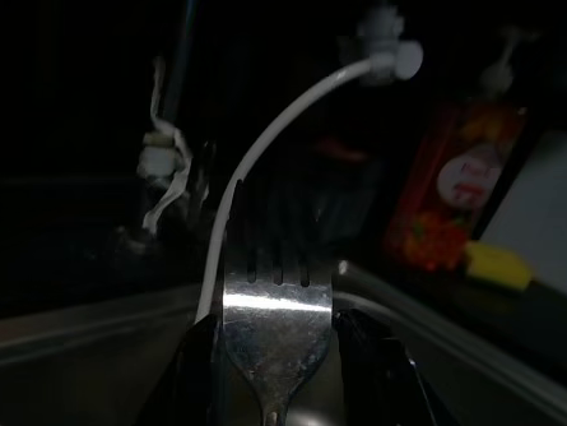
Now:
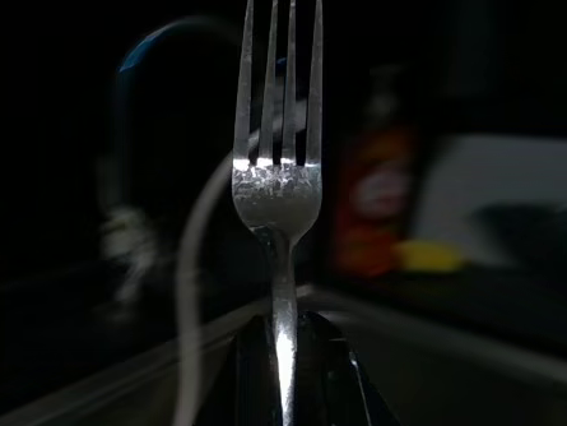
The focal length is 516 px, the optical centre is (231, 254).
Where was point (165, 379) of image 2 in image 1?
[171, 327]
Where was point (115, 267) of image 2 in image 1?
[150, 187]
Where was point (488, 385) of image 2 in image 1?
out of view
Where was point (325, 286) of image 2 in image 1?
[374, 268]
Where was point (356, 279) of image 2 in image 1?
[410, 270]
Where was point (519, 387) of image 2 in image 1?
out of view
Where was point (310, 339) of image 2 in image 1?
on the gripper
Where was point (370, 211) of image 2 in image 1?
[450, 198]
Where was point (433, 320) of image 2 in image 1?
[488, 340]
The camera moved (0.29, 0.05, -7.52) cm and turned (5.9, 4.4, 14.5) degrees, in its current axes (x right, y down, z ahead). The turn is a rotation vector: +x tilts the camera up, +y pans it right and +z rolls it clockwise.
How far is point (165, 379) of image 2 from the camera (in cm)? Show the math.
Same point in image 1: (171, 327)
Lens distortion: small
With the camera's turn undone = (171, 327) rotated by (-5.9, -4.4, -14.5) degrees = (157, 401)
Shift in y = 401 - 379 = 22 px
Pixels from centre = 401 - 254 = 147 px
Depth = (focal length × move down - pixels from centre × move ahead) / shift = (516 × 0.05 - 147 × (-7.52)) / 22 = (25.8 - (-1105.44)) / 22 = 1131.24 / 22 = 51.4 cm
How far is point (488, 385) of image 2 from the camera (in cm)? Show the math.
Same point in image 1: out of view, so can't triangulate
Depth by eye ≈ 56.1 cm
